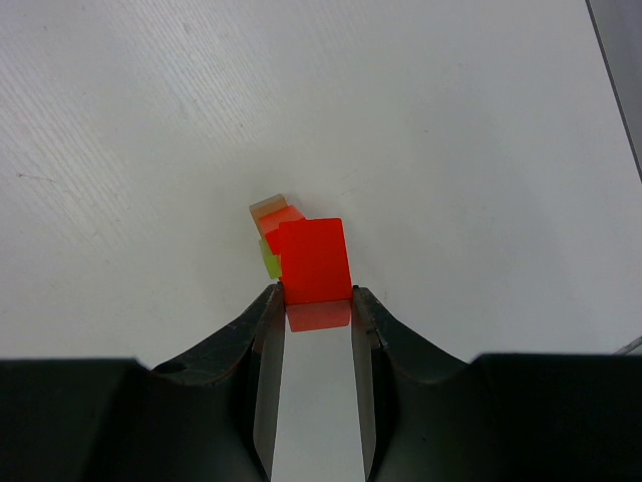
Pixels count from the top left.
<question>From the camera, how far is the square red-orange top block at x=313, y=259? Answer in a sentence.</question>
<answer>I'd say 14.8 cm.</answer>
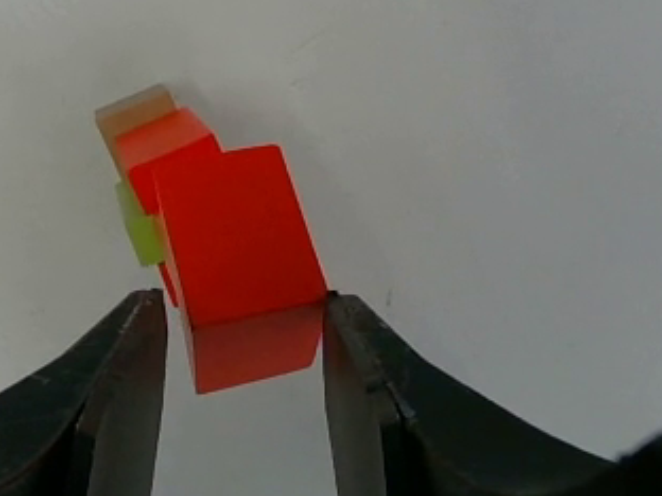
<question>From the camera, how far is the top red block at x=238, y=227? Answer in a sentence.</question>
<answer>I'd say 15.1 cm.</answer>
